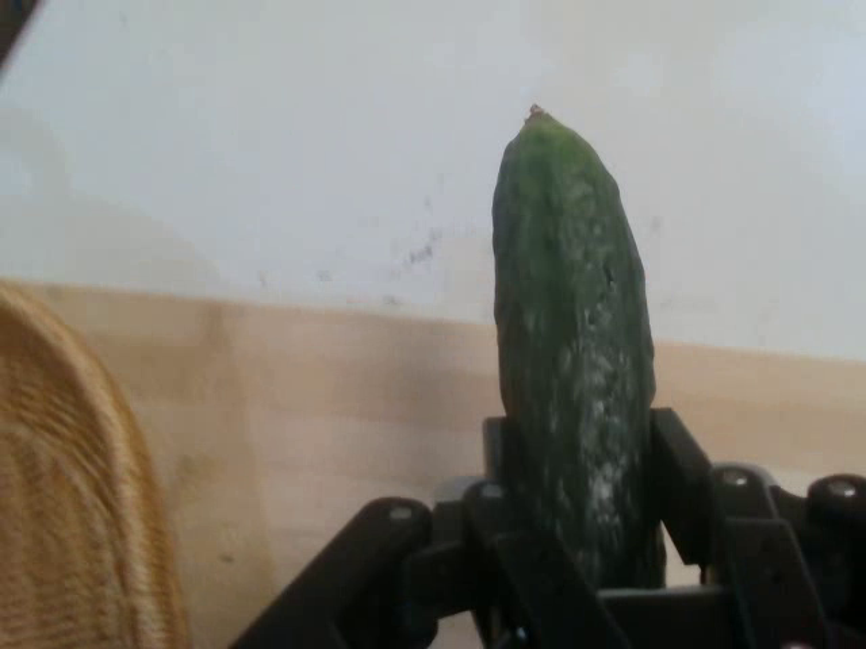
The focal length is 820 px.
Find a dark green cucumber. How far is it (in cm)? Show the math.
Position in the image: (573, 318)
Opposite edges: (499, 353), (652, 342)
Apparent span = √((652 - 499)² + (353 - 342)²) = 153 px
True span ≈ 3.2 cm
Distance = focal length × true span / apparent span = 820 × 3.2 / 153 = 17.2 cm
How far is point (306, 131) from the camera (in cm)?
42.7
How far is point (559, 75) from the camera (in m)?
0.423
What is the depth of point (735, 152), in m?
0.391
